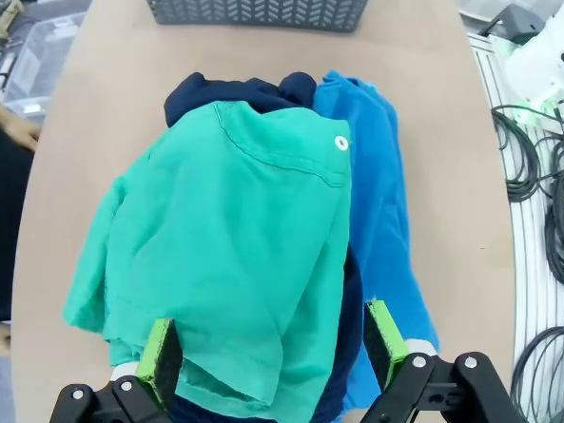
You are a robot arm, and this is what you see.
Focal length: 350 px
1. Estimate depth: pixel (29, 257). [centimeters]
Its depth is about 31.7 centimetres.
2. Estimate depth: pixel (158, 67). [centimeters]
Its depth is about 38.4 centimetres.
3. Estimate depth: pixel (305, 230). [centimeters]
Its depth is about 18.7 centimetres.
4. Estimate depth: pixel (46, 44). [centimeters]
Its depth is about 136.1 centimetres.
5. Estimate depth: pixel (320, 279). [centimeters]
Its depth is about 19.3 centimetres.
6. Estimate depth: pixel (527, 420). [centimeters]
Its depth is about 42.1 centimetres.
